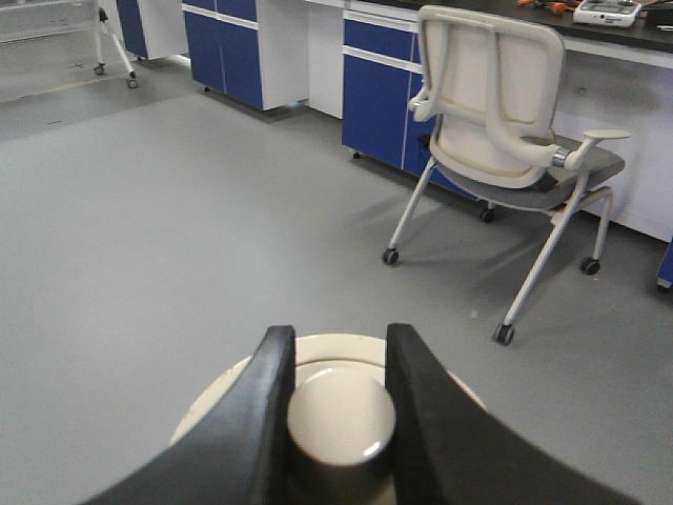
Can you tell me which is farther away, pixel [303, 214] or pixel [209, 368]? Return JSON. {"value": "pixel [303, 214]"}
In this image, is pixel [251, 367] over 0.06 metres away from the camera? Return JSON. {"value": true}
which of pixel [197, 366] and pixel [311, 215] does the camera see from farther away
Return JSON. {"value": "pixel [311, 215]"}
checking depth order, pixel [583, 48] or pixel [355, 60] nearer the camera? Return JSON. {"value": "pixel [583, 48]"}
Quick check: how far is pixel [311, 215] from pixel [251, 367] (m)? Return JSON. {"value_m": 2.03}
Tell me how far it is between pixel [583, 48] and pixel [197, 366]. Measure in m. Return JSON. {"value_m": 1.55}
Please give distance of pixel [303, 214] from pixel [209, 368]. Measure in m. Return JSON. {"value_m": 0.87}
